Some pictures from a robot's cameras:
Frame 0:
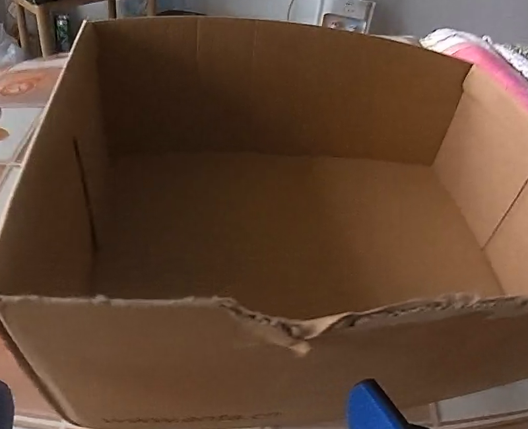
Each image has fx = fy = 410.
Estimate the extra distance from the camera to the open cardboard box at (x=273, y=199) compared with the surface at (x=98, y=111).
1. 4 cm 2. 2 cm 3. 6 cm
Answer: 1
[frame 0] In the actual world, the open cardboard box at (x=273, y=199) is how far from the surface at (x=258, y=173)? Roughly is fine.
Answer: 3 cm
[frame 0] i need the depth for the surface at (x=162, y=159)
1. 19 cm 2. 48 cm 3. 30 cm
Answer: 3
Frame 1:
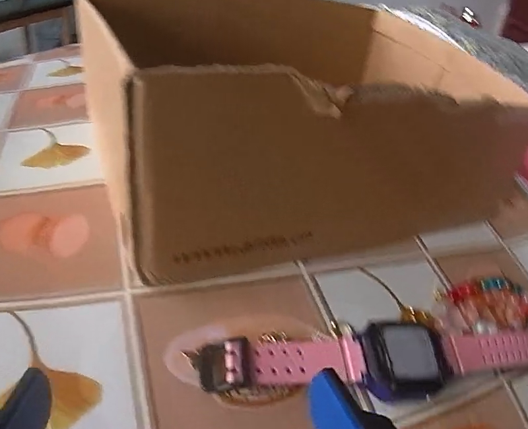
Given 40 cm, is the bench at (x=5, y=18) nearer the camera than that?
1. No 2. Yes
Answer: 1
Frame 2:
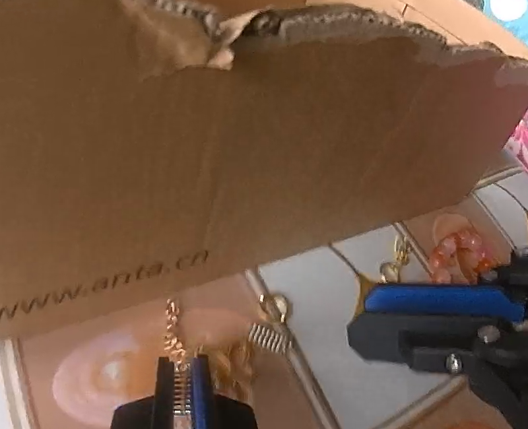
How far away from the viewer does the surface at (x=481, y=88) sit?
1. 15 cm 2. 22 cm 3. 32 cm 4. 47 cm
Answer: 1
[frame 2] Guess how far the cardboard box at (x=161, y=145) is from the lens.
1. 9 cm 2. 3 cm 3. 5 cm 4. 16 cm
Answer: 1
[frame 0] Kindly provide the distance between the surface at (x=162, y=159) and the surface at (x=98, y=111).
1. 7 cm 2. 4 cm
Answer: 1
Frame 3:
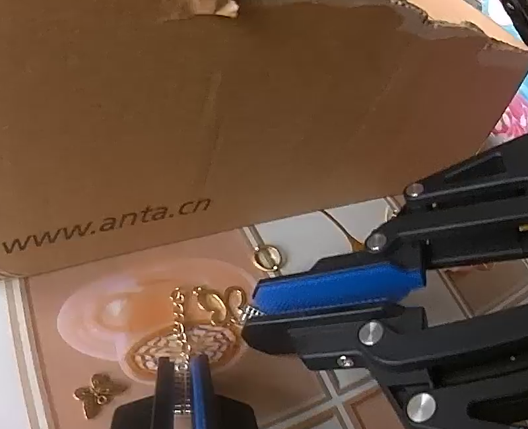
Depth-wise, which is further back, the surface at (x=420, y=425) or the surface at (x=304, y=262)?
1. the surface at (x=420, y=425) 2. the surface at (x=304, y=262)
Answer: 2
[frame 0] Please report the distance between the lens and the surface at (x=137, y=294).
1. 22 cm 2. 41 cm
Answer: 1
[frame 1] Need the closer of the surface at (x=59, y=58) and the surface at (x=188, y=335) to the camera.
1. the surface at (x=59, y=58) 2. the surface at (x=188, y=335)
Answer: 2
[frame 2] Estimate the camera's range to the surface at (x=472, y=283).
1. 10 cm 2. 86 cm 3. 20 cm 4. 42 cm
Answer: 3
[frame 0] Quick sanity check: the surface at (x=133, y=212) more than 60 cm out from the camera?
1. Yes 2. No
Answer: 2
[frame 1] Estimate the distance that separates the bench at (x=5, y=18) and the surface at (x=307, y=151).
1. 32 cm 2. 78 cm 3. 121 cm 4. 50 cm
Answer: 3
